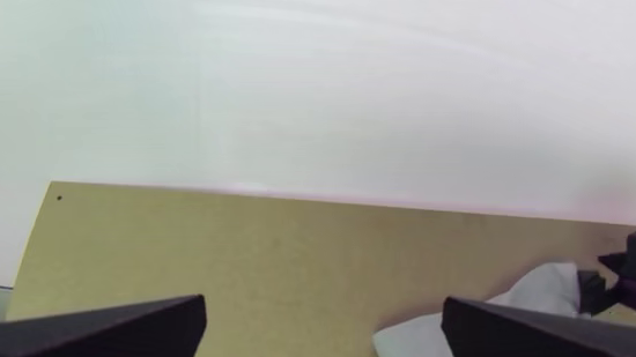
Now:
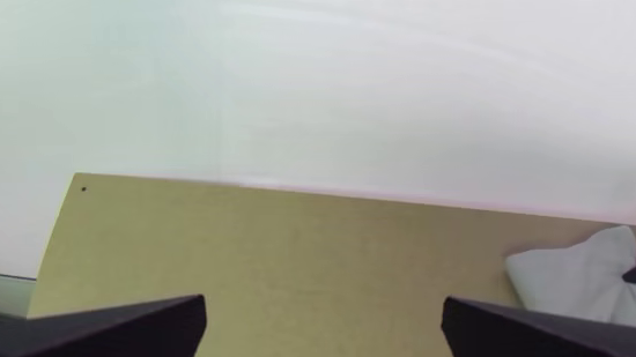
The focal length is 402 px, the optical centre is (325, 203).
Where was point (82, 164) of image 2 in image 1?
[57, 172]
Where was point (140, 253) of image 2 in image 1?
[116, 264]
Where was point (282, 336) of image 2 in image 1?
[263, 350]
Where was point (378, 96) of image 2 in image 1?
[360, 98]
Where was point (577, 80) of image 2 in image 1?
[567, 79]
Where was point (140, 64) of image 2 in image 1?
[113, 67]
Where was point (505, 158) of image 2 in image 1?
[493, 161]
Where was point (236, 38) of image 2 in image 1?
[211, 39]
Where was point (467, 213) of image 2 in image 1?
[454, 217]
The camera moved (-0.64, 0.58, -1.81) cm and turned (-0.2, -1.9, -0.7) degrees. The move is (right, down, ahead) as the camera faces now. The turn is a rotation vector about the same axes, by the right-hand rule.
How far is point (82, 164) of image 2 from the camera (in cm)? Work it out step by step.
Match in image 1: (57, 172)
Lens distortion: too large to triangulate
Estimated depth ≈ 47.0 cm
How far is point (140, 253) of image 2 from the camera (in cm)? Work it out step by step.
Match in image 1: (116, 264)
Lens distortion: too large to triangulate
Estimated depth ≈ 42.7 cm
